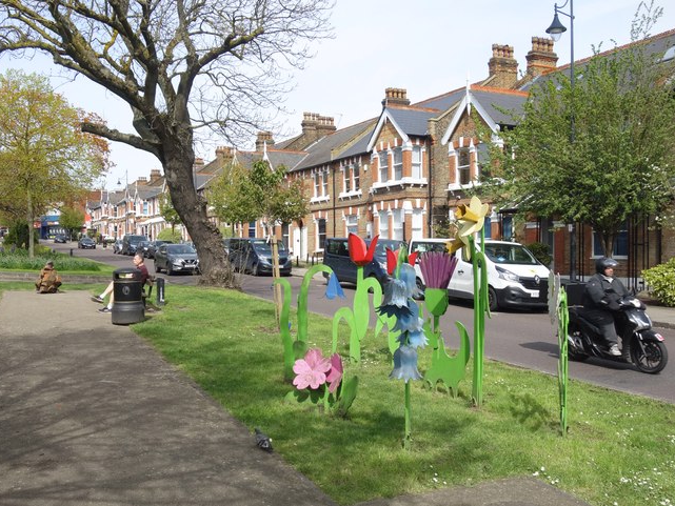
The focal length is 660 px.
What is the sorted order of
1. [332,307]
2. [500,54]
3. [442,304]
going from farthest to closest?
[500,54] > [332,307] > [442,304]

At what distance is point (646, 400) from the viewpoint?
755 centimetres

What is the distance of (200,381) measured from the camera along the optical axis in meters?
7.85

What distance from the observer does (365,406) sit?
690 centimetres

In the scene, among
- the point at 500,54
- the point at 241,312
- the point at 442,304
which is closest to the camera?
the point at 442,304

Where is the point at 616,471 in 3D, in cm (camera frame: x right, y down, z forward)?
(214, 168, 513)

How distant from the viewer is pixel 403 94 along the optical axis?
124 feet

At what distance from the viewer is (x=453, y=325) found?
14279 mm

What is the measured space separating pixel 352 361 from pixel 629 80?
1621cm

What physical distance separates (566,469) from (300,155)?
151ft

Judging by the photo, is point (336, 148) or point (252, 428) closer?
point (252, 428)

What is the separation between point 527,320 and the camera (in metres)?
15.9

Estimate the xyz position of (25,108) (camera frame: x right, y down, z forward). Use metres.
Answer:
(-15.30, -7.08, 31.81)

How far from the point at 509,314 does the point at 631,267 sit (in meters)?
8.57

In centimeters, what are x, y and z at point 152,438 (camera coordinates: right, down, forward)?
(-161, 161, 568)

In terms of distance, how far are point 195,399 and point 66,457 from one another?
1.97 meters

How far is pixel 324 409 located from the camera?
264 inches

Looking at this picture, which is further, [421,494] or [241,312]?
[241,312]

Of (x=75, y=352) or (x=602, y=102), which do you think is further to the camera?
(x=602, y=102)

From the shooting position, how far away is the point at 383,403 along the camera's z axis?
277 inches

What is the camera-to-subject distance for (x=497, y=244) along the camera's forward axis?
62.0ft

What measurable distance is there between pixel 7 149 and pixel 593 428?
108 feet

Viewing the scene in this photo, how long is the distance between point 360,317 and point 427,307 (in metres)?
0.85
